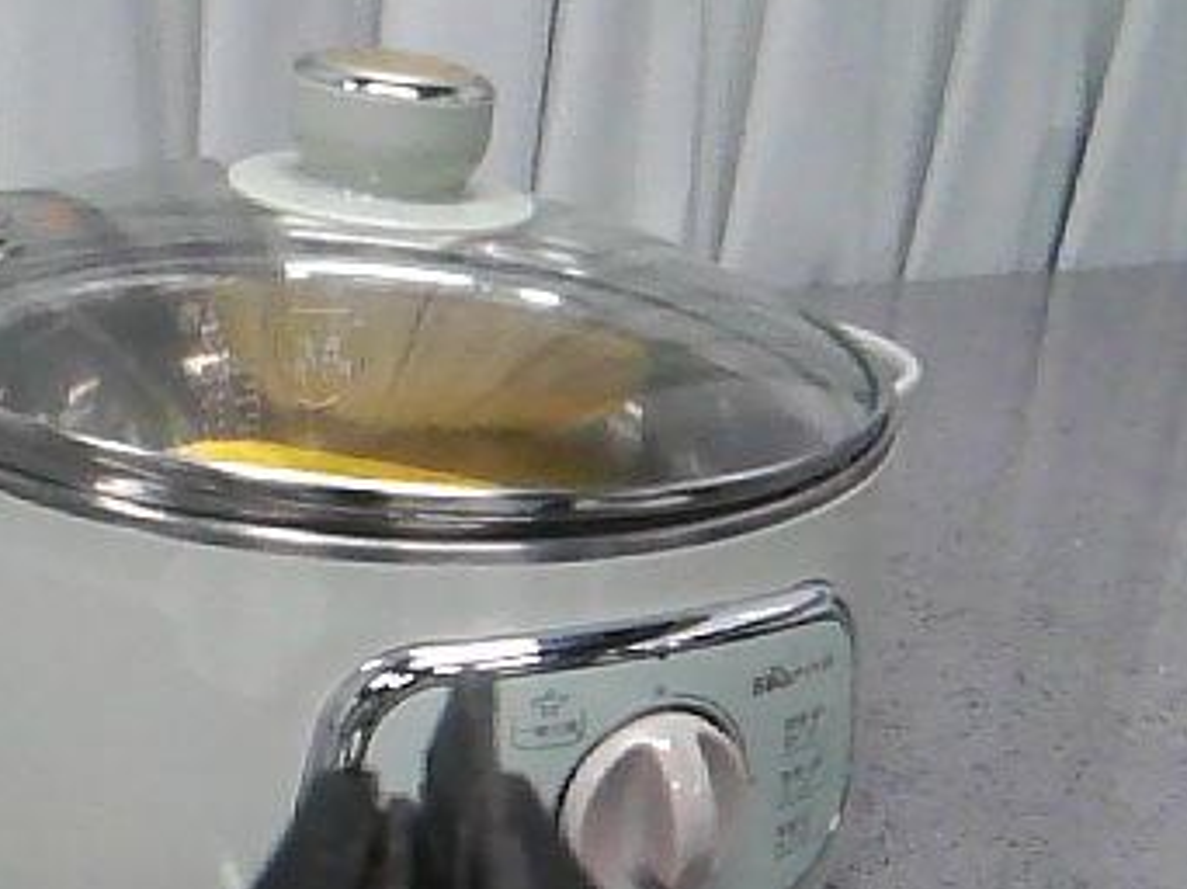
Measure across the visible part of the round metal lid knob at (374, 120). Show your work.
Physical size ≈ 4.2 cm
Endpoints: (293, 109), (486, 136)
Apparent size = √((486 - 293)² + (136 - 109)²) = 195 px
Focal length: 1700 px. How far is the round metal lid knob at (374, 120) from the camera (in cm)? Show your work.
Depth = focal length × physical size / apparent size = 1700 × 4.2 / 195 = 36.6 cm
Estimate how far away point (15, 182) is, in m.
0.786
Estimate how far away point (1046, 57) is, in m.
1.021
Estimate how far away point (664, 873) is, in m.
0.310
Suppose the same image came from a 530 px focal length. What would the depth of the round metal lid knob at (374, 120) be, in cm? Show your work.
Depth = focal length × physical size / apparent size = 530 × 4.2 / 195 = 11.4 cm
